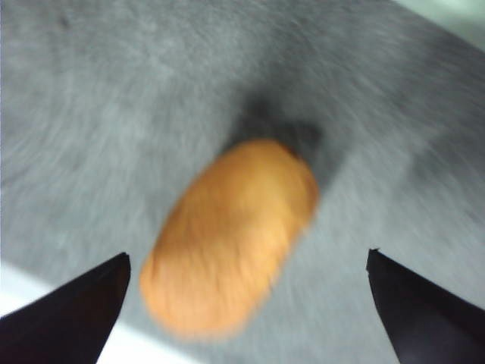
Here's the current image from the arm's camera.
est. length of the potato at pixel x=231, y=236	3.4 inches
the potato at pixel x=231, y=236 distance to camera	4.8 inches
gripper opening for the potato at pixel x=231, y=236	1.8 inches
